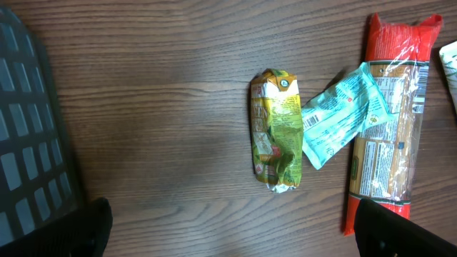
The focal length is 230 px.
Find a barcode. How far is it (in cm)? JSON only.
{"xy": [419, 96], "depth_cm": 29.1}
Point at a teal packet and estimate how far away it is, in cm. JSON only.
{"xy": [348, 109], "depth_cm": 29.1}
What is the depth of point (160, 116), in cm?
29.3
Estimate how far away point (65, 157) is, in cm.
25.4
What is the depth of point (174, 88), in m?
0.290
